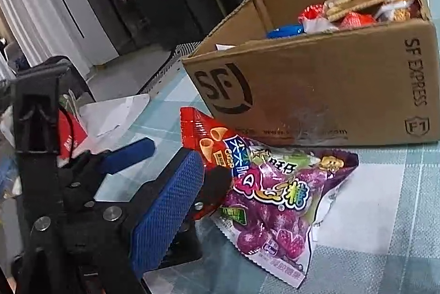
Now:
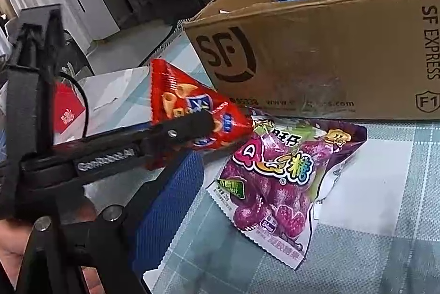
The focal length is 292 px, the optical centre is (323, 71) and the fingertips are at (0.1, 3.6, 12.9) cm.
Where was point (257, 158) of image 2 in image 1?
[256, 187]
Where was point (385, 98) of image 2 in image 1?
[375, 125]
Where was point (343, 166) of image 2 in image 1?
[338, 190]
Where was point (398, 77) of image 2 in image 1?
[387, 105]
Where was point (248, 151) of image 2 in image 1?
[248, 181]
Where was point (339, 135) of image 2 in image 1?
[332, 161]
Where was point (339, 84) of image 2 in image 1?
[331, 114]
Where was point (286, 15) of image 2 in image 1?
[278, 52]
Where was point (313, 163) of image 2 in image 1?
[309, 189]
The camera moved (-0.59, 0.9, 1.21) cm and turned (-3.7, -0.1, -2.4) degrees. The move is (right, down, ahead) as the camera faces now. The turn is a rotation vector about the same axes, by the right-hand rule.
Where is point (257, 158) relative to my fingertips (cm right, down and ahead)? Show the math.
Same point in image 1: (256, 187)
Lens distortion: too large to triangulate
Depth by eye ≈ 19.1 cm
Right of the camera ≈ -4.5 cm
Down from the camera ≈ 6.0 cm
Offset = (right, down, depth) − fingertips = (-4.5, 6.0, 19.1) − (0.1, 3.6, 12.9) = (-4.6, 2.4, 6.2) cm
Would the fingertips close on that exact spot? no
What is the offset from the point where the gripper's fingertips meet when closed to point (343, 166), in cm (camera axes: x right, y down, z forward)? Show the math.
Same point in image 1: (338, 190)
Lens distortion: small
With the camera's turn undone = (338, 190) rotated by (3.7, 0.1, 2.4) degrees = (334, 169)
Shift in x = 334 − 343 = -9 px, too small to triangulate
Depth by eye ≈ 21.3 cm
Right of the camera ≈ 1.5 cm
Down from the camera ≈ 7.2 cm
Offset = (right, down, depth) − fingertips = (1.5, 7.2, 21.3) − (0.1, 3.6, 12.9) = (1.4, 3.6, 8.4) cm
Would the fingertips close on that exact spot? no
